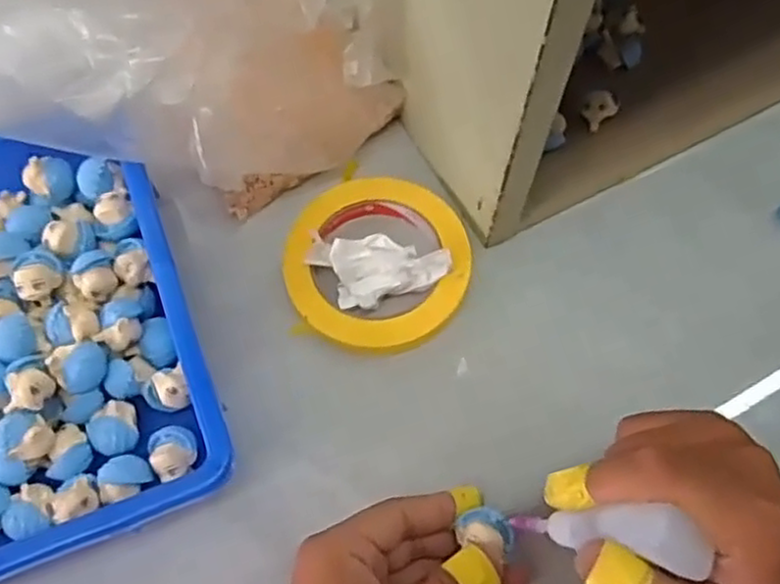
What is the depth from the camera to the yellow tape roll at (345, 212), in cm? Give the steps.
Edges: (282, 263), (473, 263)
True span across the view ≈ 11.5 cm
Span in pixels = 473 − 282 = 191 px
Focal length ≈ 720 px
Distance = focal length × true span ÷ span in pixels = 720 × 11.5 ÷ 191 = 43.4 cm
